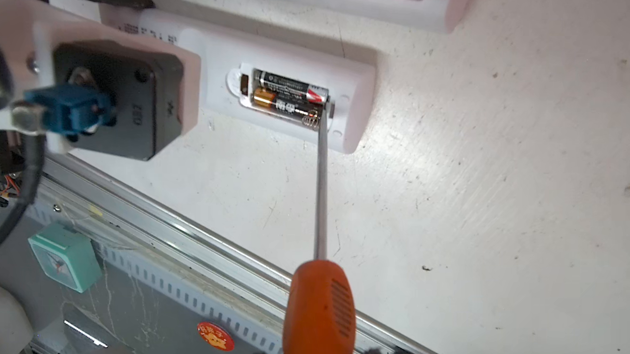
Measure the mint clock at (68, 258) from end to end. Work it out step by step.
Actual span ≈ 8.0 cm
Edges: (47, 225), (88, 287)
Apparent span = √((88 − 47)² + (287 − 225)²) = 74 px
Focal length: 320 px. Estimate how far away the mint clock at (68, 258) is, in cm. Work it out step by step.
Depth = focal length × actual span ÷ apparent span = 320 × 8.0 ÷ 74 = 34.6 cm
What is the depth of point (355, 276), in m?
0.267
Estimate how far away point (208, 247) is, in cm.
31.5
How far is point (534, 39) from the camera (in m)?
0.152
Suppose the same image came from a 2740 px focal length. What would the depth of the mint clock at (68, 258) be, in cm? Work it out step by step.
Depth = focal length × actual span ÷ apparent span = 2740 × 8.0 ÷ 74 = 296.2 cm
